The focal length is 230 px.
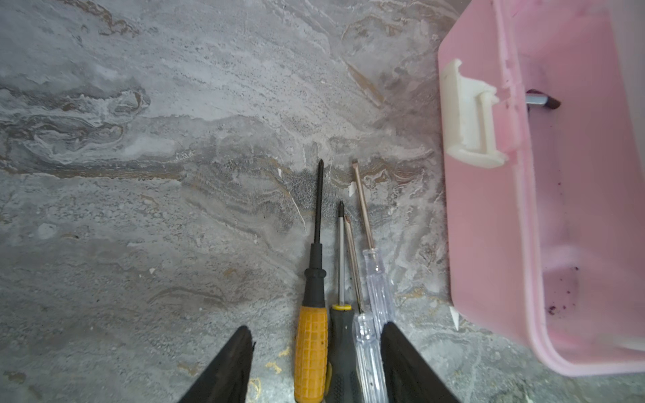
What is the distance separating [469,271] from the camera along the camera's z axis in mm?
169

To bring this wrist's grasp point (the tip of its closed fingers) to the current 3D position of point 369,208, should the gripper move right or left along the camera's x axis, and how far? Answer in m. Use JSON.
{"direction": "right", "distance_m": 0.046}

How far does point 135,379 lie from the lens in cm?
14.5

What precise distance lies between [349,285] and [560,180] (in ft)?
0.82

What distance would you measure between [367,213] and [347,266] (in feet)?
0.14

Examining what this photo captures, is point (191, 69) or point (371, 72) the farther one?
point (371, 72)

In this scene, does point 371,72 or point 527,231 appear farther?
point 371,72

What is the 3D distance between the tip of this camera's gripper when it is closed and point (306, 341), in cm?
6.4

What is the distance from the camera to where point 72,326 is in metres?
0.14

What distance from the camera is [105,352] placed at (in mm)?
144

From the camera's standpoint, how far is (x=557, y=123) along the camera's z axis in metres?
0.24

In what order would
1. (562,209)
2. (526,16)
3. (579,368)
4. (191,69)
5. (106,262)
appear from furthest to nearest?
1. (562,209)
2. (526,16)
3. (191,69)
4. (106,262)
5. (579,368)

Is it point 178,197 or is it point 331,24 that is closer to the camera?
point 178,197

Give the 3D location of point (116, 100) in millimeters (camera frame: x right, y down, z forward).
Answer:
(-150, -76, 171)

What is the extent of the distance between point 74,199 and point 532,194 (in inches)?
11.62

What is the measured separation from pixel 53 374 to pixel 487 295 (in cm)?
28.0

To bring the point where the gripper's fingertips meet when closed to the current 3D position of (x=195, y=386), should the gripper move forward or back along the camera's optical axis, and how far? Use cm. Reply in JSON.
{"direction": "back", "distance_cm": 3.0}

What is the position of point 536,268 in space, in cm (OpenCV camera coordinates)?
(12.4, 3.2, 12.7)

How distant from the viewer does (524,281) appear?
12.7 centimetres

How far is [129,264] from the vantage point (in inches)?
6.09

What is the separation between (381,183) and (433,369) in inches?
5.75

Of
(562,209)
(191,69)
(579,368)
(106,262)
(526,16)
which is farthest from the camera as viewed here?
(562,209)

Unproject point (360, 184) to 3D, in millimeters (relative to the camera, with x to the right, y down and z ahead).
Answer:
(36, -18, 185)

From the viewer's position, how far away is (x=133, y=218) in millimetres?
160

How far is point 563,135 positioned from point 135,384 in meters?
0.43

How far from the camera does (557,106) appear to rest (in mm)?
242

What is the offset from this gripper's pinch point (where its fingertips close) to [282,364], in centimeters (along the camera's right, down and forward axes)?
(-2.3, 5.4, 6.8)
